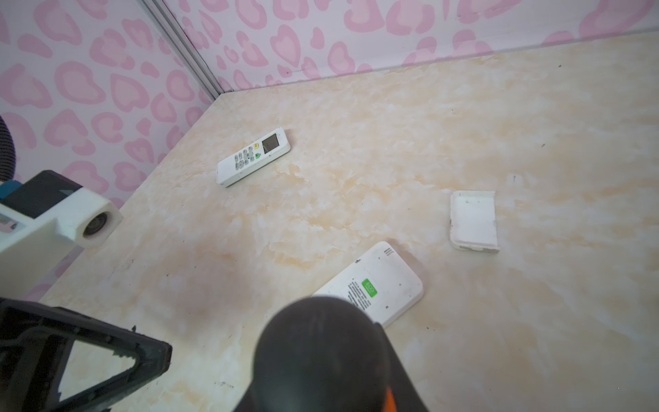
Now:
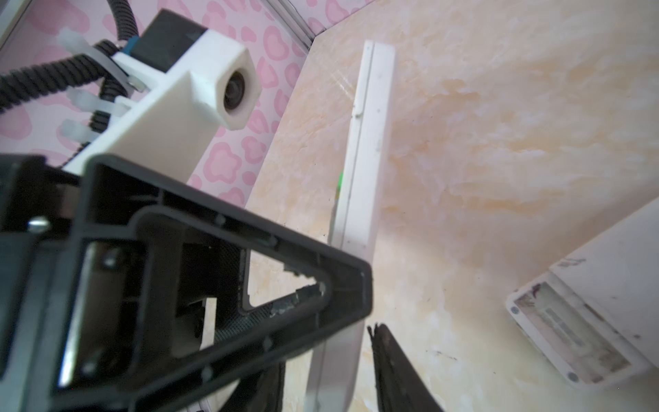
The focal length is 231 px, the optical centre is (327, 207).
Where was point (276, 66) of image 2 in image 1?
[177, 105]
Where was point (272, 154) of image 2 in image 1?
[146, 186]
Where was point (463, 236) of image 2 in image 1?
[266, 283]
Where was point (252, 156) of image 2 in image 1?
[125, 183]
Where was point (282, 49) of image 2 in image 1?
[187, 93]
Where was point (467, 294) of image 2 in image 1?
[256, 330]
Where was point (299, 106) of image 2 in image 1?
[187, 147]
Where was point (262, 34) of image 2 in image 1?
[166, 74]
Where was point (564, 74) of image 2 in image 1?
[343, 181]
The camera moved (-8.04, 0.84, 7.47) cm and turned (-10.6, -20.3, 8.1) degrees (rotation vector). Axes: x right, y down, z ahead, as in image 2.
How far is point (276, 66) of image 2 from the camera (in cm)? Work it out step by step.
Same point in image 1: (177, 105)
Lens distortion: small, but non-square pixels can throw off triangulation
Depth ≈ 58.8 cm
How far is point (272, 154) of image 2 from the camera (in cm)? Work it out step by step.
Same point in image 1: (146, 186)
Lens distortion: small
Without the rotation = (146, 186) rotated by (10.6, 20.3, -8.1) degrees = (247, 166)
Parallax in x = 247 - 272 = -25 px
Pixels from centre = 247 - 327 = -80 px
Depth = (focal length · move right - pixels from centre · move ahead) / parallax = (231 · (-8.04) - (-80) · 7.47) / (-25) = (-1857.24 - (-597.6)) / (-25) = -1259.64 / (-25) = 50.4 cm
